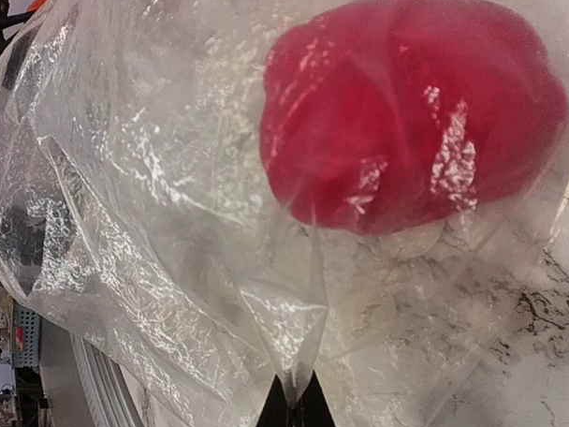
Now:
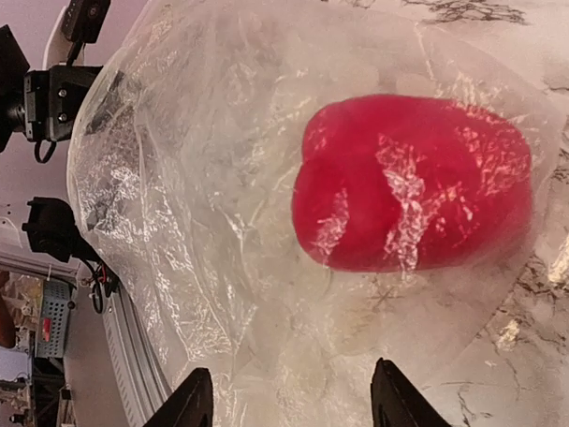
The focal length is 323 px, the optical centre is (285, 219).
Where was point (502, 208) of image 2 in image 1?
moved
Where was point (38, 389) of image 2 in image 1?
[24, 399]
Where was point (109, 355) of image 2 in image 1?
[75, 361]
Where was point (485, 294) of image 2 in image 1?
[412, 295]
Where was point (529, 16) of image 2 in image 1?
out of view
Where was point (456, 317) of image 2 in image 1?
[381, 321]
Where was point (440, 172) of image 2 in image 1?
moved
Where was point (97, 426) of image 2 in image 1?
out of view
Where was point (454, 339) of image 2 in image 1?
[380, 345]
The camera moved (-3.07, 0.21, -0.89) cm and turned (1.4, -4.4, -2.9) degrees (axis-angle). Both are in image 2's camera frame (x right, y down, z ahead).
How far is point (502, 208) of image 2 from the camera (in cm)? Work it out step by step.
Match in image 1: it moved, so can't triangulate
Depth by eye ≈ 8.5 cm
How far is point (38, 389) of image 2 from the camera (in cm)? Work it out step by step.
Match in image 1: (24, 399)
Lens distortion: too large to triangulate
Depth by eye ≈ 230.1 cm
